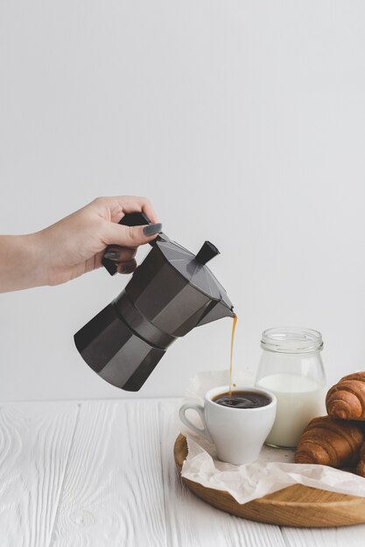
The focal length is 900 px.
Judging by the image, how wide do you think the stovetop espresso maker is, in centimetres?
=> 9.4 centimeters
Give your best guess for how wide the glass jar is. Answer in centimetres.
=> 6.7 centimeters
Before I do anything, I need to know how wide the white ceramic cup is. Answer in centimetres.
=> 6.7 centimeters
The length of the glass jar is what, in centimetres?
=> 11.7 centimeters
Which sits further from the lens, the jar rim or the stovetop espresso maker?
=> the jar rim
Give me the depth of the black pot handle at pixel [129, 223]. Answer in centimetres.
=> 85.0 centimeters
